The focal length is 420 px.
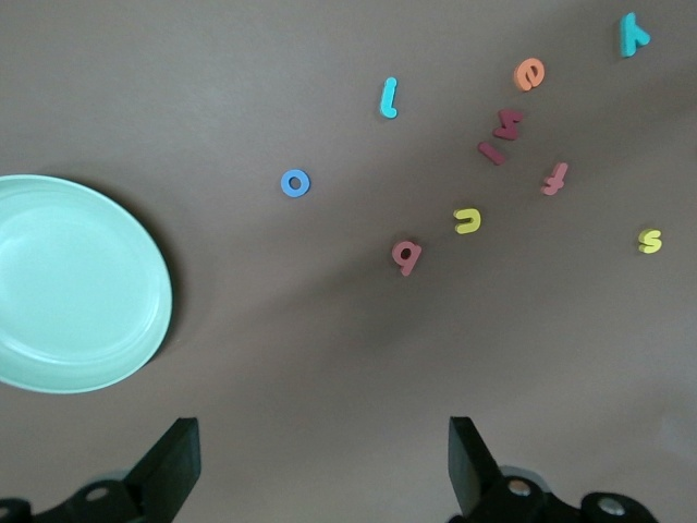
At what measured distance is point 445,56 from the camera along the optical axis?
376 millimetres

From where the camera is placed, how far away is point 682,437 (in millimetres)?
537

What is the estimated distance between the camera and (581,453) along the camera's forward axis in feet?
1.716

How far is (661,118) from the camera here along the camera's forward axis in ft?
1.366

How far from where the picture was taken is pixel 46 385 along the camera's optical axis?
38.7 centimetres

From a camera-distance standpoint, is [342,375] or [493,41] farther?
[342,375]

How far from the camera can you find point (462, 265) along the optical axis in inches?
17.05

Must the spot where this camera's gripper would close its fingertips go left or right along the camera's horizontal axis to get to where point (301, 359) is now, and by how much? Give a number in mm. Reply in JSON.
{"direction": "left", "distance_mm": 42}

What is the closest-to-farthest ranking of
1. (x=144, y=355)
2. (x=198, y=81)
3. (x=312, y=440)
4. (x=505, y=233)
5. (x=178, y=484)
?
(x=178, y=484) < (x=198, y=81) < (x=144, y=355) < (x=505, y=233) < (x=312, y=440)

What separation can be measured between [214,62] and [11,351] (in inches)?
12.55

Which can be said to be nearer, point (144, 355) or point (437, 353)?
point (144, 355)

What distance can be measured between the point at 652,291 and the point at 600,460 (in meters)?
0.227

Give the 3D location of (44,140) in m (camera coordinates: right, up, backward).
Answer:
(-0.261, 0.107, -0.354)

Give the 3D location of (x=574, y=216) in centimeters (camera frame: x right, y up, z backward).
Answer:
(23.0, 5.2, -43.4)

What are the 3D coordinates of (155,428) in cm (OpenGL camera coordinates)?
(-20.6, -17.0, -43.8)

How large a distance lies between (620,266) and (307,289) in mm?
340

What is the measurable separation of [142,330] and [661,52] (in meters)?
0.560

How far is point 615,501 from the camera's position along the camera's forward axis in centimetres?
9.5

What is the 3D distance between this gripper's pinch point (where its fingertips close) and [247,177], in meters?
0.275

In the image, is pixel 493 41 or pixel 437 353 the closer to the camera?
pixel 493 41

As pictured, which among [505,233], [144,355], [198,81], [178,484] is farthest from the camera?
[505,233]

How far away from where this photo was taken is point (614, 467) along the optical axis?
21.13 inches

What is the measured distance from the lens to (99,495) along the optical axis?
0.102 metres

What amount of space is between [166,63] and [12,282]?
0.239 metres

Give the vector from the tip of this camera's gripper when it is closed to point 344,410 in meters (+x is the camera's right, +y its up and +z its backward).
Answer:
(0.002, -0.095, -0.297)

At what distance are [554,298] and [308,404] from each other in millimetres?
291

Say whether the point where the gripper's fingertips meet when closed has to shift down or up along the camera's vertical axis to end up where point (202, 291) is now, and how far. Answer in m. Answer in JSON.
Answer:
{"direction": "up", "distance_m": 0.038}
